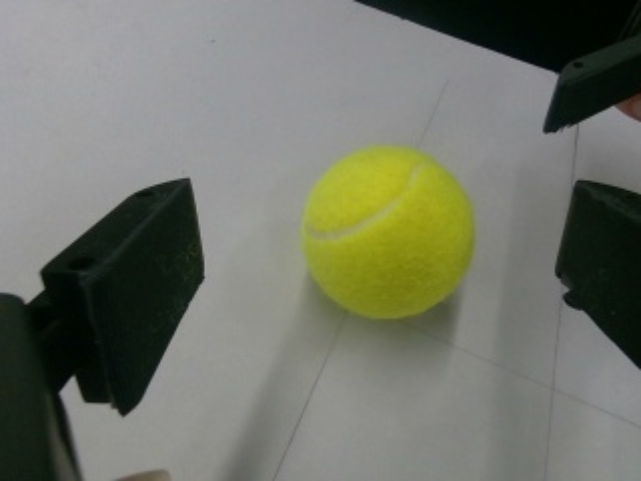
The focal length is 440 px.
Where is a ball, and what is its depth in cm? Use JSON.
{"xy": [389, 231], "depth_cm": 14.2}
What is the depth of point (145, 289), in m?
0.078
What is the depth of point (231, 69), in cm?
27.1
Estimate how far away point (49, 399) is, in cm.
5.0
